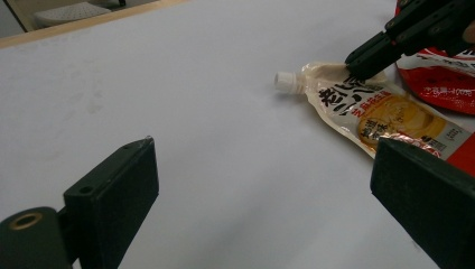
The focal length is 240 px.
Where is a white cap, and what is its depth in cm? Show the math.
Pixel: (286, 83)
Edges: (275, 82), (296, 82)
Span in the image = 296 - 275 = 21 px
True span ≈ 2.0 cm
Depth = focal length · true span / span in the image = 240 · 2.0 / 21 = 22.9 cm
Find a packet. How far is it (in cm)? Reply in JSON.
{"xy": [371, 111], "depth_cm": 20.5}
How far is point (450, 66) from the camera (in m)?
0.26
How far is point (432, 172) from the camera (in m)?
0.07
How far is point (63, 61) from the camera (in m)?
0.29
